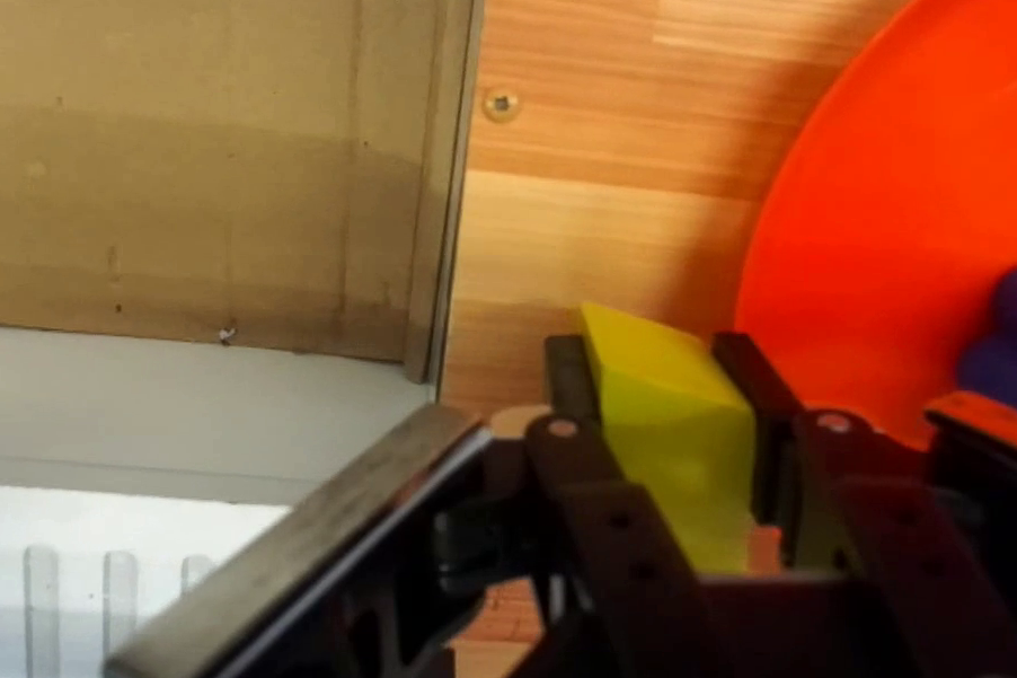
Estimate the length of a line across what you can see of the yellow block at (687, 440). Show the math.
Physical size ≈ 5.7 cm
Edges: (591, 304), (750, 529)
Size in the image = √((750 - 591)² + (529 - 304)²) = 276 px
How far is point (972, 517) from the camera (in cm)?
11.6
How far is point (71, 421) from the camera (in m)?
0.221
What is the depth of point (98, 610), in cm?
19.8
